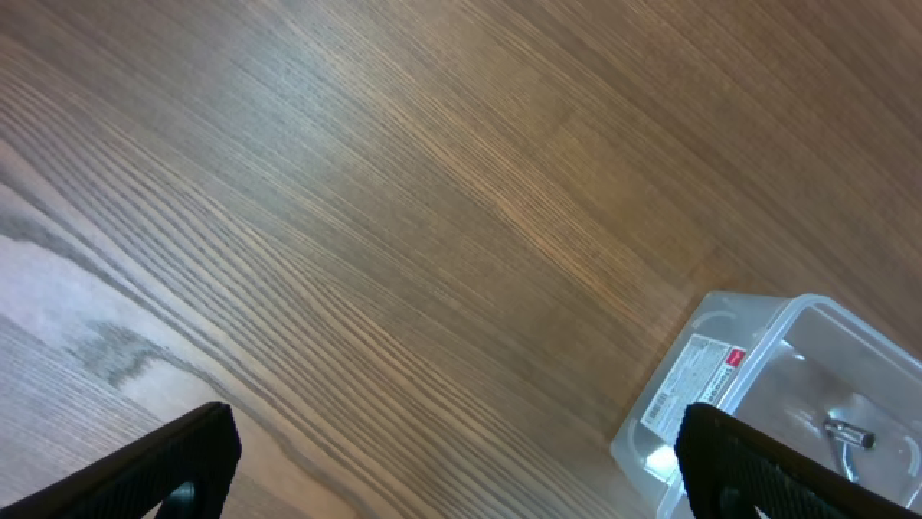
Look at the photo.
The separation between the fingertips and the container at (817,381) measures 0.45 m.
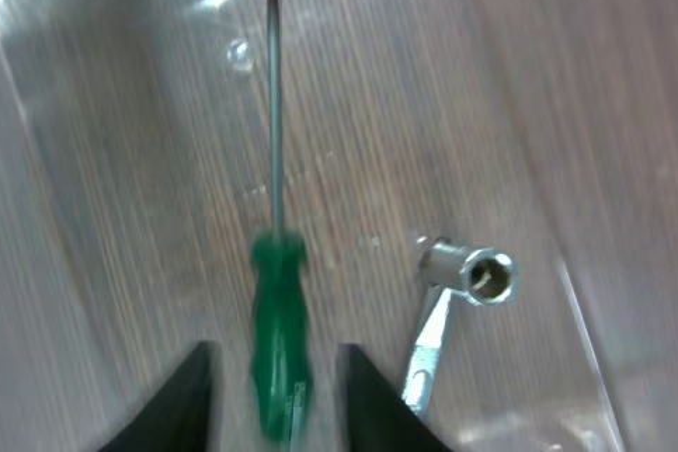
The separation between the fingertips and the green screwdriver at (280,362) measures 0.07 m.
